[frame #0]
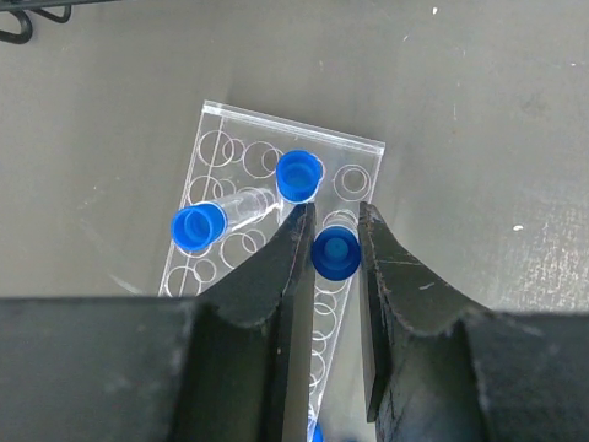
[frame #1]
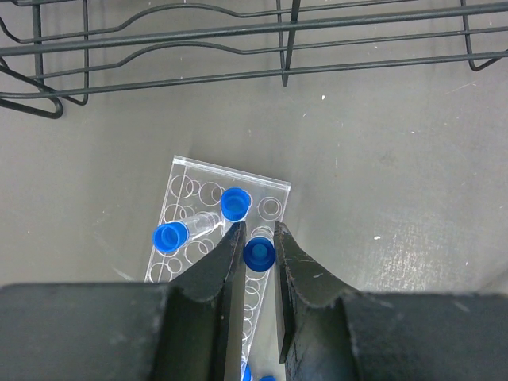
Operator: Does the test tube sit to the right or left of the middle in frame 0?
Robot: Left
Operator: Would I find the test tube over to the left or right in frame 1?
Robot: Left
